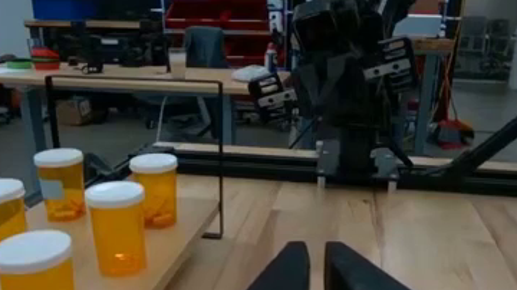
the round white cap seen at 33,251 approach depth from the gripper tips - 14.7 centimeters
side shift to align with the round white cap seen at 33,251 - 15.6 centimeters to the left
